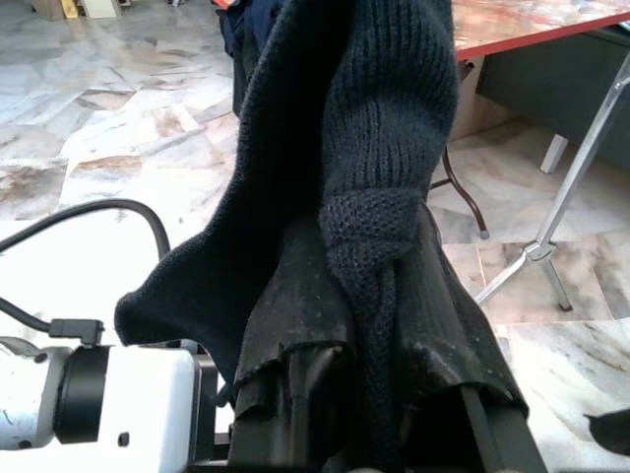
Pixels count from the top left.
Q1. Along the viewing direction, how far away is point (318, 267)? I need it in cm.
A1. 6.2cm or so.

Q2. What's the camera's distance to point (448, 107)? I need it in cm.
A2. Close to 7.0cm.

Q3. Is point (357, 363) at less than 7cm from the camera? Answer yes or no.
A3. Yes

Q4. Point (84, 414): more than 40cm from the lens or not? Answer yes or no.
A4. No

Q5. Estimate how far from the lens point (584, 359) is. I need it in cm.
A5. The depth is 95.8cm.

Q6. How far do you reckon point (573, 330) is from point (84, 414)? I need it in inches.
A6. Looks like 44.6in.

